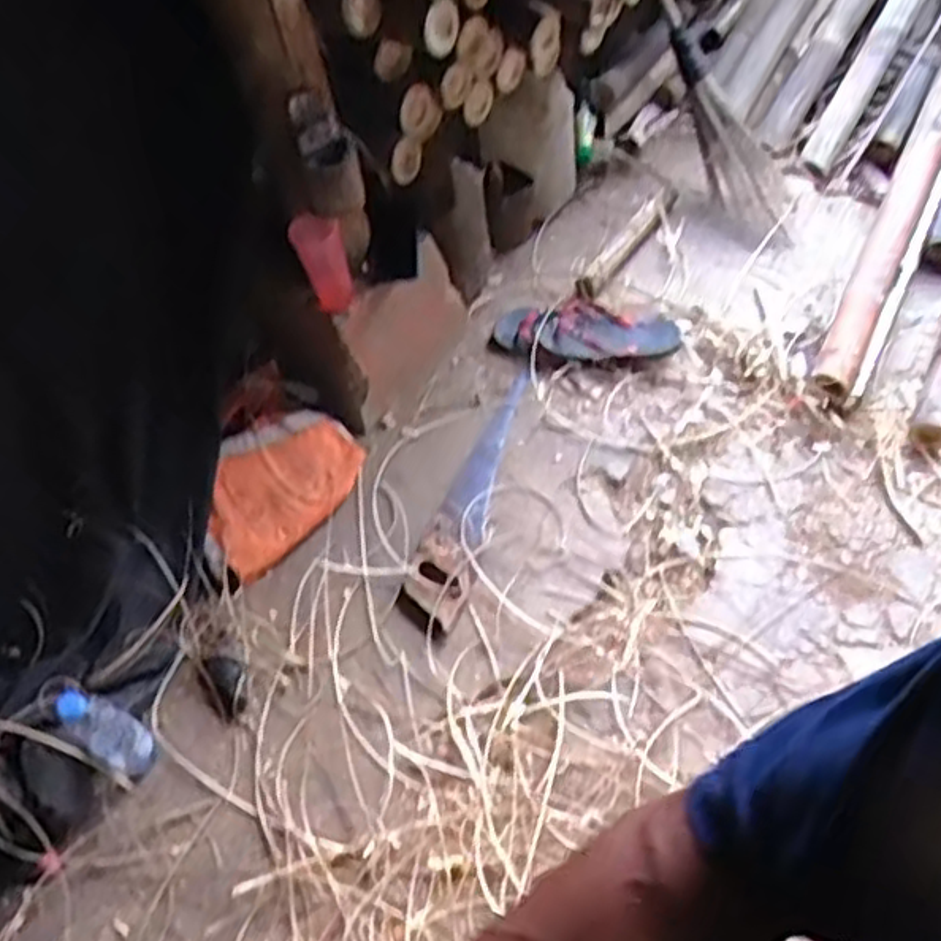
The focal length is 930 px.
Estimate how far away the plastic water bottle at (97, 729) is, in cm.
130.6
